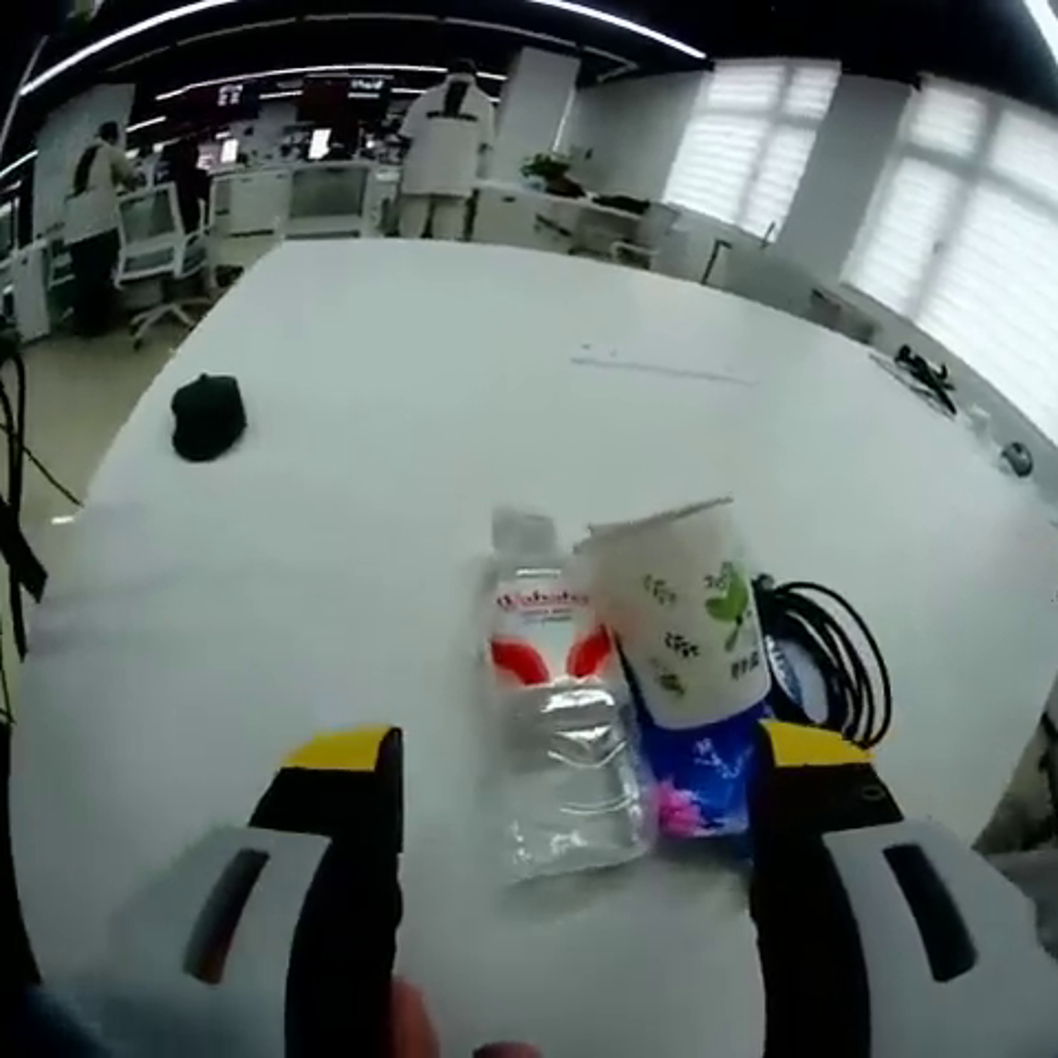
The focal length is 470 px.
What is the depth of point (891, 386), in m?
1.03
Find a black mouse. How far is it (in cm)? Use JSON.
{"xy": [210, 413], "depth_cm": 24.7}
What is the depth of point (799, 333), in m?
1.04
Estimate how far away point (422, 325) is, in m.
0.47
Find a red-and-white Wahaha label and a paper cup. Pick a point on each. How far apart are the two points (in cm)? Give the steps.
Red-and-white Wahaha label: at (547, 638), depth ≈ 16.9 cm
Paper cup: at (671, 578), depth ≈ 16.3 cm
Offset in the image plane ≈ 5.0 cm
Depth offset = 16.9 − 16.3 = 0.6 cm
Total distance = √(offset in the image plane² + depth offset²) = √(5.0² + 0.6²) = 5.0 cm
